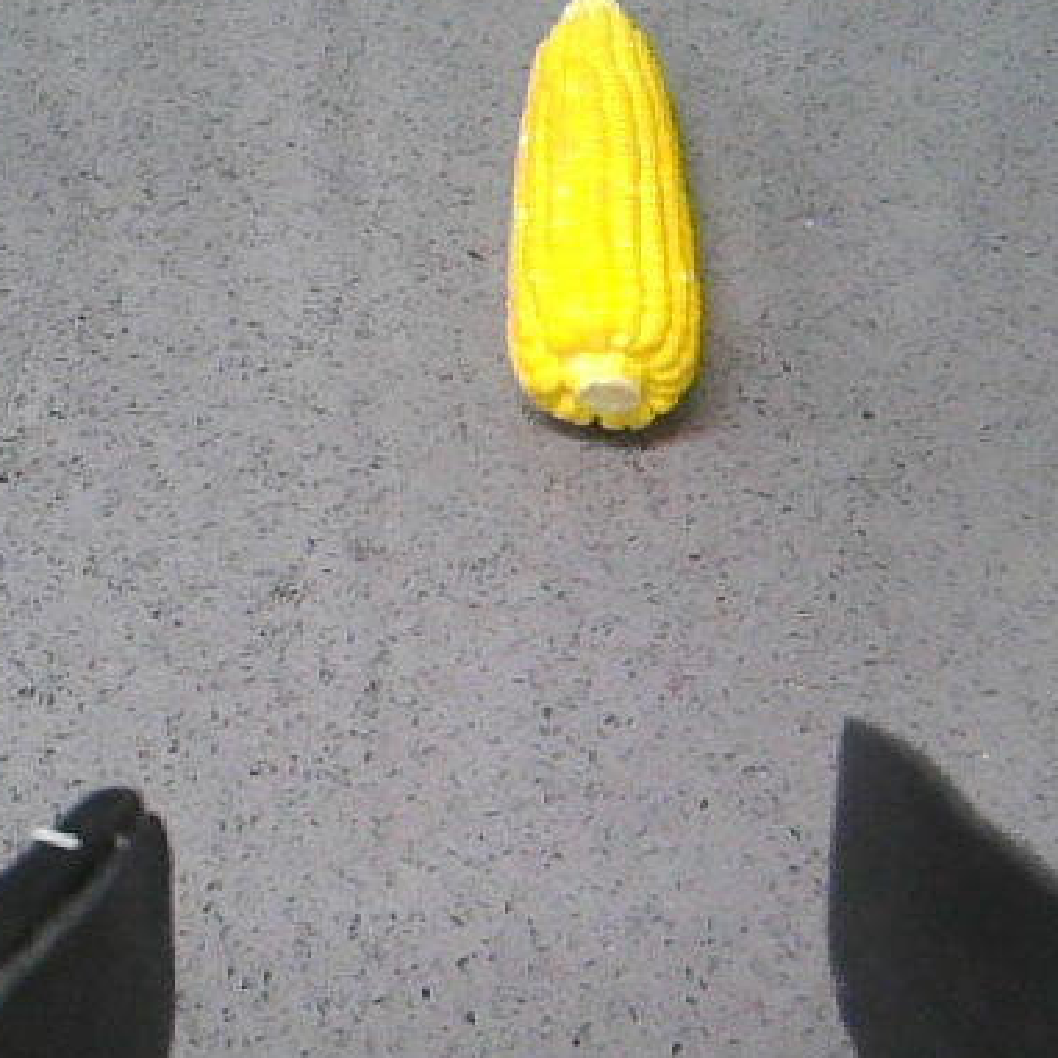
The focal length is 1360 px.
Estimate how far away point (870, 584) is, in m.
0.346
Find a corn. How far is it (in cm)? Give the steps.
Pixel: (606, 292)
Edge pixels: (515, 209), (690, 209)
Size in pixels = 690 - 515 = 175 px
Real size ~ 4.8 cm
Depth = focal length * real size / size in pixels = 1360 * 4.8 / 175 = 37.3 cm
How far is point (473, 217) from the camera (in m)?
0.428
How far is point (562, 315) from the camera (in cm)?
34.8
